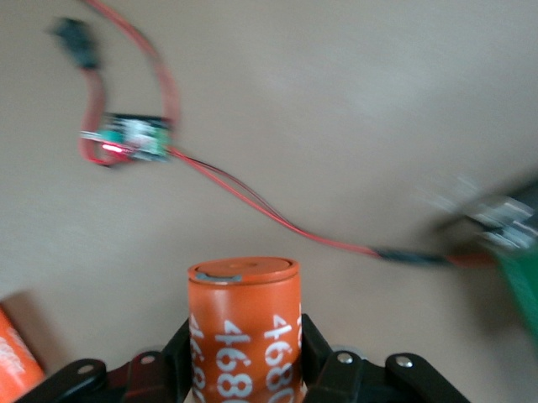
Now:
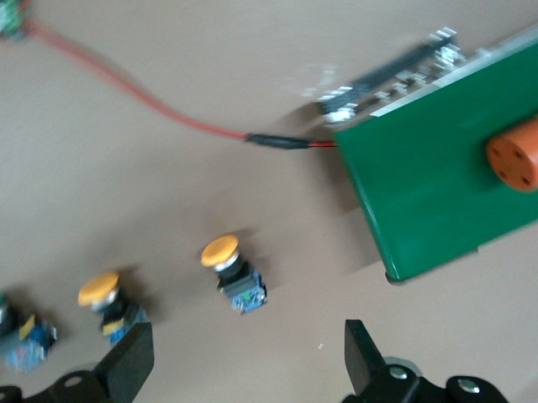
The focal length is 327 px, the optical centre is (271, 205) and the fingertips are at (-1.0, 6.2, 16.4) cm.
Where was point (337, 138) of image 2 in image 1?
[504, 263]
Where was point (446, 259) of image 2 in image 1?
out of view
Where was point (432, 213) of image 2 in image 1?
out of view
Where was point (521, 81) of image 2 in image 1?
out of view
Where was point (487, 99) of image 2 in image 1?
out of view
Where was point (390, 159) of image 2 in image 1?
out of view
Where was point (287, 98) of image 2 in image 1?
[415, 209]
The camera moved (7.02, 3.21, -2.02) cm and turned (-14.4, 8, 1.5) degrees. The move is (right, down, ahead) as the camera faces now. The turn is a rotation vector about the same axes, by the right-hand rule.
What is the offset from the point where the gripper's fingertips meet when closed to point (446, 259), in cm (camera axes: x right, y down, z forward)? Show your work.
Same point in image 1: out of view, so can't triangulate
Estimated depth ≈ 28.3 cm
Right of the camera ≈ 15.3 cm
Down from the camera ≈ 4.8 cm
Offset = (right, down, depth) − fingertips = (15.3, 4.8, 28.3) − (-1.0, 6.2, 16.4) = (16.3, -1.4, 11.9) cm
Is that point where the fingertips would close? no
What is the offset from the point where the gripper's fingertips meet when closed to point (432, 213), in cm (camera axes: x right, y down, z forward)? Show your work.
Same point in image 1: out of view, so can't triangulate
Estimated depth ≈ 26.8 cm
Right of the camera = (x − centre x) × depth ÷ focal length = (432 − 271) × 26.8 ÷ 327 = 13.2 cm
Down from the camera = (y − centre y) × depth ÷ focal length = (213 − 205) × 26.8 ÷ 327 = 0.7 cm
Offset = (right, down, depth) − fingertips = (13.2, 0.7, 26.8) − (-1.0, 6.2, 16.4) = (14.2, -5.5, 10.4) cm
Is that point where the fingertips would close? no
